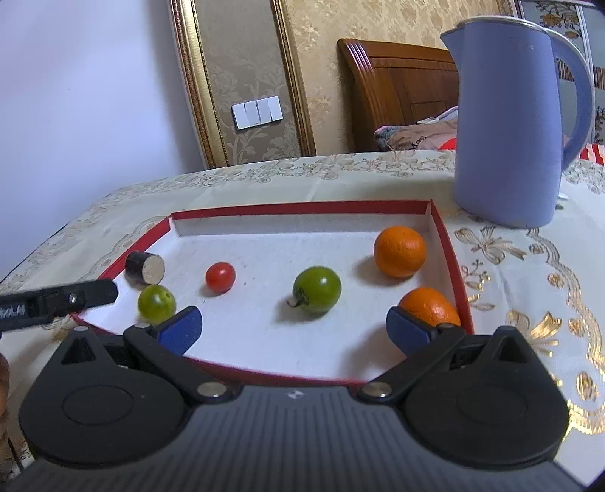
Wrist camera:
Were the lilac kettle and the small red tomato seen at (221,274) swapped, would the camera then see the lilac kettle to the right or left of the small red tomato seen at (221,274)?
Answer:
Left
Going to the small yellow-green round fruit seen at (156,301) after the lilac kettle, would the gripper head left or right?
Answer:
Left
To tow the small yellow-green round fruit seen at (156,301) toward the nearer side edge of the picture, do you pull it right?
Answer:
No
